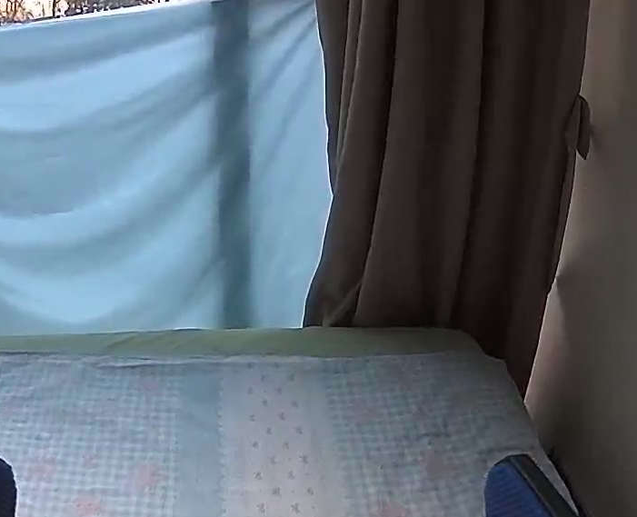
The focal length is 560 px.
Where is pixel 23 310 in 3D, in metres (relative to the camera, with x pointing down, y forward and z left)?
(0.118, 1.206, 0.709)

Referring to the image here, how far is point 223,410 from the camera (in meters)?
0.87

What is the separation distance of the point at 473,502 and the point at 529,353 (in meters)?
0.47

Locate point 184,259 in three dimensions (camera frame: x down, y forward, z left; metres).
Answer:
(0.001, 1.214, 0.295)

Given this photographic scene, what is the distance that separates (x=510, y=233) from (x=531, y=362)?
0.29 m

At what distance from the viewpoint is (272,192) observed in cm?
117.4

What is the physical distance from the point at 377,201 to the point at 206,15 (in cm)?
48.3

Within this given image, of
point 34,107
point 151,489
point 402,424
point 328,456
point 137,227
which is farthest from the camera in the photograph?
point 137,227

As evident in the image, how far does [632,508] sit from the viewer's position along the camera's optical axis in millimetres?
772

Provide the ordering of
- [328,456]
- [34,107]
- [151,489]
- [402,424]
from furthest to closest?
[34,107] > [402,424] > [328,456] > [151,489]

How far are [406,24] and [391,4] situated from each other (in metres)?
0.04

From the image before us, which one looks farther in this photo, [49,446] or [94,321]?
[94,321]

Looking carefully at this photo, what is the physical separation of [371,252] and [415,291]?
148mm

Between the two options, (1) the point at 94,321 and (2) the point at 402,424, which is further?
(1) the point at 94,321

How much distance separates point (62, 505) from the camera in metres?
0.67

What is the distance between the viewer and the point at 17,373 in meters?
0.89

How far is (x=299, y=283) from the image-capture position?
4.227 ft

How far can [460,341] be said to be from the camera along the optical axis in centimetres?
107.7

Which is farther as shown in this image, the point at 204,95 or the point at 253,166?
the point at 253,166

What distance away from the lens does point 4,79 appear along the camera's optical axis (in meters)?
0.97

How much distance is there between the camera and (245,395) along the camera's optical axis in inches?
35.46

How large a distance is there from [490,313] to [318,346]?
0.39m

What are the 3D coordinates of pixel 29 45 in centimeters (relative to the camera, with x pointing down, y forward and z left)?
(-44.0, 94.7, 55.9)
